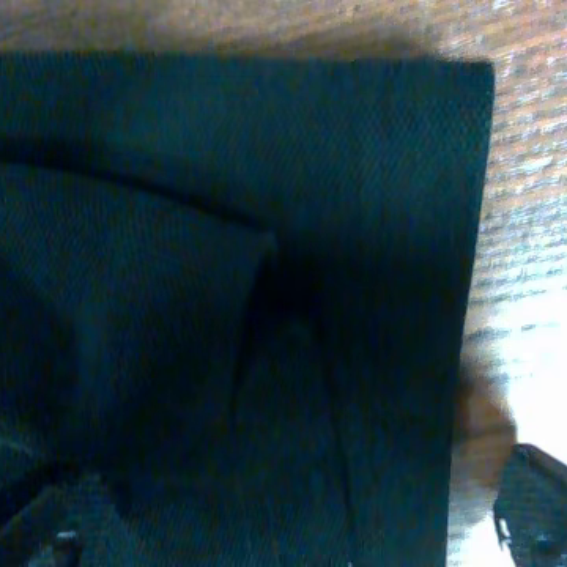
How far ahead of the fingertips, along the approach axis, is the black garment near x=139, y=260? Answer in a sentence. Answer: The black garment near x=139, y=260 lies ahead of the gripper tips, along the gripper axis, by 0.012 metres.
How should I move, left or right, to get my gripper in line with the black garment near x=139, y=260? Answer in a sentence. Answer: Relative to my fingers, the black garment near x=139, y=260 is on my left.
